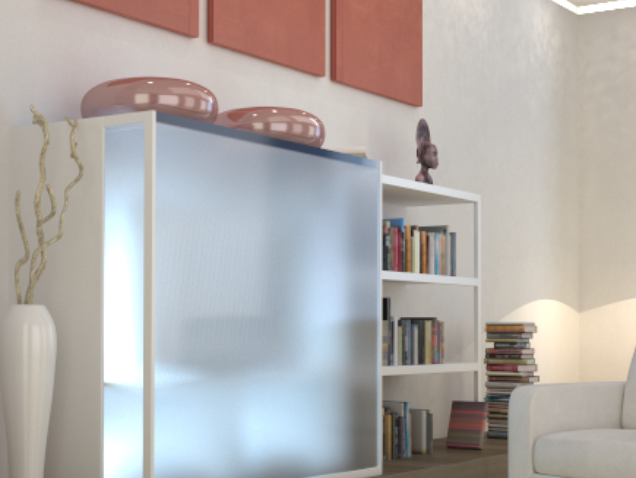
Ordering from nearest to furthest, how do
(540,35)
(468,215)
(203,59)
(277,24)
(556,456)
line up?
(556,456), (203,59), (277,24), (468,215), (540,35)

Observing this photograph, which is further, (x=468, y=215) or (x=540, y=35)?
(x=540, y=35)

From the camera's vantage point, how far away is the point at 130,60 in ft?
17.9

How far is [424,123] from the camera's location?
23.9ft

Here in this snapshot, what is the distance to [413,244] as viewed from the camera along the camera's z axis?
6.76m

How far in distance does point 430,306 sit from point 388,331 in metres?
1.35

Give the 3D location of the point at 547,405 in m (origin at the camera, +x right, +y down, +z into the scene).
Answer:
(0.96, 0.71, 5.61)

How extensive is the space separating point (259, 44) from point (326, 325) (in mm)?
1558

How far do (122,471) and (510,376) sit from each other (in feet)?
12.9

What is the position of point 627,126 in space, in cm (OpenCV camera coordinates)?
(224, -81, 987)

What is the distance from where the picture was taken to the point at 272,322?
16.6ft

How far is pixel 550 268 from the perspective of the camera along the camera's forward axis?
949 cm

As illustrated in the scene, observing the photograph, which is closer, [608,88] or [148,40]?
[148,40]

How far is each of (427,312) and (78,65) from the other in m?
3.28

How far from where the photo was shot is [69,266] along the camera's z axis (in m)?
4.60

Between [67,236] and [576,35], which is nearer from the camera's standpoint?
[67,236]

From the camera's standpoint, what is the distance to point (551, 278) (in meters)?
9.51

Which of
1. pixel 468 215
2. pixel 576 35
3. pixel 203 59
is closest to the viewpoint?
pixel 203 59

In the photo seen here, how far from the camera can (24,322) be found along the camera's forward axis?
431 cm

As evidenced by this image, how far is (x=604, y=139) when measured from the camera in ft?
32.7

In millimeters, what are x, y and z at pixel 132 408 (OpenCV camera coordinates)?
(-640, 586, 4428)

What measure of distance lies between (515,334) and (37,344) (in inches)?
164

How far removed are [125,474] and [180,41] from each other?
7.05 ft
